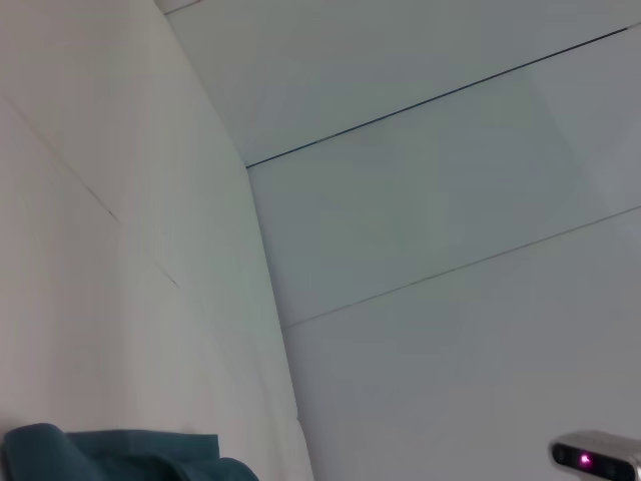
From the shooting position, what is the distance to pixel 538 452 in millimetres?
897

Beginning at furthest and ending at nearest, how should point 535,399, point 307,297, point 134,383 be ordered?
point 307,297 → point 535,399 → point 134,383

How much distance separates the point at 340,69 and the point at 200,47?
0.261m

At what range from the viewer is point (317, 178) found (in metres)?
1.250

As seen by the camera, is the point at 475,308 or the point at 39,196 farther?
the point at 475,308

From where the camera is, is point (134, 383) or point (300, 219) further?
point (300, 219)

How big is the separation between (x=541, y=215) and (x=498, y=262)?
117 mm

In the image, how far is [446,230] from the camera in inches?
43.93

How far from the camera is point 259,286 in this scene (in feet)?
3.393

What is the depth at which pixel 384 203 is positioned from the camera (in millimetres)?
1179

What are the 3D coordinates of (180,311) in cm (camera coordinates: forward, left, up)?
(59.7, 13.0, -6.5)

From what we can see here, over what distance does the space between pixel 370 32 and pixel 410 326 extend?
0.528 m

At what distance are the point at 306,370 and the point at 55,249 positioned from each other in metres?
0.704

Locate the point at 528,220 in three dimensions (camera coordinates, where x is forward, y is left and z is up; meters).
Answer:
(1.085, -0.378, 0.042)

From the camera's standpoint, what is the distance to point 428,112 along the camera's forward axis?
1.258 m

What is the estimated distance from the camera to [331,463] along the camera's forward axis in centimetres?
96.5

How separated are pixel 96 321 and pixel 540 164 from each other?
3.054 ft

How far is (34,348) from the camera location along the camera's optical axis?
340 mm

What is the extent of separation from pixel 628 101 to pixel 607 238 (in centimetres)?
30.0

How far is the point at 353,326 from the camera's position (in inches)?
42.21

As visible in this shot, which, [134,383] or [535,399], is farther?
[535,399]

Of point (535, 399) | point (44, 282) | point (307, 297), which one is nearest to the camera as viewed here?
point (44, 282)

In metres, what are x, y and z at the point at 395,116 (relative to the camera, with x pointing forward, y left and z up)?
(1.273, -0.169, 0.267)
